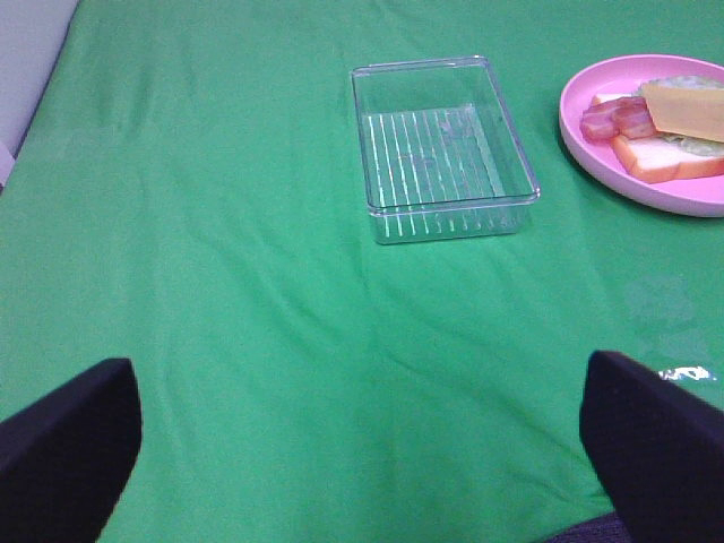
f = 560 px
Q1. Which is nearer to us in this shot, the point at column 91, row 384 or the point at column 180, row 134?
A1. The point at column 91, row 384.

Q2. As seen in the photo, which lies farther from the camera: the point at column 330, row 242 or the point at column 687, row 67?
A2. The point at column 687, row 67.

Q3. How far away from the viewer does the point at column 261, row 66 sit? Roughly is fine. Spell it out.
A3. Sixty-three centimetres.

Q4. What's the length of the vector from the point at column 540, row 62 to the point at column 330, row 242? Roughly is fine. Spell it out.
A4. Thirty-four centimetres.

Q5. how far away is the point at column 222, row 422 from the camera in this shot
Roughly is fine. Spell it out.
A5. Thirty-seven centimetres.

